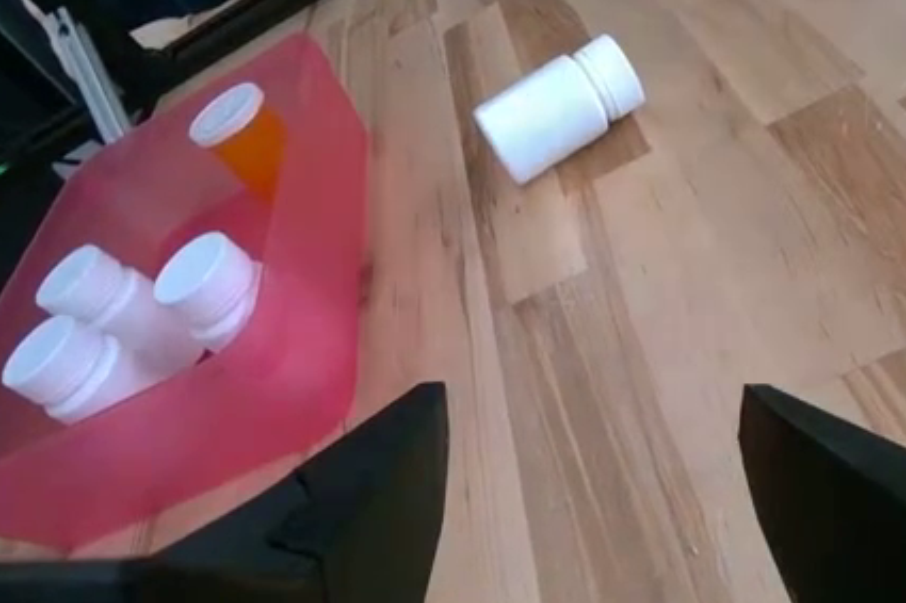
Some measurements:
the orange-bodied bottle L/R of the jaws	Left
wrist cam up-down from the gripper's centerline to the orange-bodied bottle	0.8 cm up
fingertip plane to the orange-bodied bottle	27.8 cm
